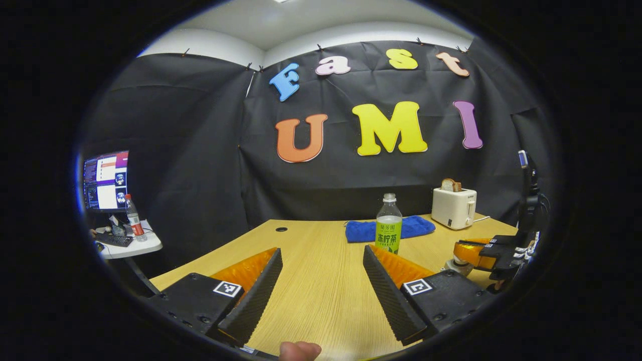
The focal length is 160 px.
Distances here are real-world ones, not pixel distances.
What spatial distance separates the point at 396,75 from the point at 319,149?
25.63 inches

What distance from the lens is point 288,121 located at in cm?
79.7

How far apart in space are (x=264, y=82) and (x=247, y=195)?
3.007 ft

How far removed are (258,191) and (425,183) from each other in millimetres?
842

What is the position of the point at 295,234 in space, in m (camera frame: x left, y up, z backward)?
(0.093, -0.216, -0.575)

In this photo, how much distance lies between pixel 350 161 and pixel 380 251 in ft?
1.962

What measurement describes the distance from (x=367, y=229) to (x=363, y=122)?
0.526 metres

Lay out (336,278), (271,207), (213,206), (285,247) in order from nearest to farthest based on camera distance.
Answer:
(336,278)
(285,247)
(213,206)
(271,207)

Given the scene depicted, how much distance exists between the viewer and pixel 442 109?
53.2 cm

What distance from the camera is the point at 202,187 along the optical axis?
0.627 meters

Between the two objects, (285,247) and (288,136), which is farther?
(288,136)

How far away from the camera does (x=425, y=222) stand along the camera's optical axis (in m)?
0.483

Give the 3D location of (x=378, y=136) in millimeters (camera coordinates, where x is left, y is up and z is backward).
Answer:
(-260, 240, -650)

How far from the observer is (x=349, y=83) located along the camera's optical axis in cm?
68.8

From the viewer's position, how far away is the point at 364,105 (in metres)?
0.661

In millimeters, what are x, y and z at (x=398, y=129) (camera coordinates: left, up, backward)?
(-351, 280, -616)

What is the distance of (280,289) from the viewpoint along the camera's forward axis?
0.832ft

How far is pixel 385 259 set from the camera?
113 mm

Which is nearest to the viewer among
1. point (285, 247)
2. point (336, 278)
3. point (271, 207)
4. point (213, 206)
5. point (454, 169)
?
point (336, 278)

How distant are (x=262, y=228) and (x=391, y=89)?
969 mm

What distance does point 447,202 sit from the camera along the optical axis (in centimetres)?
44.8

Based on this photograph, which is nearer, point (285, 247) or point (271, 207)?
point (285, 247)
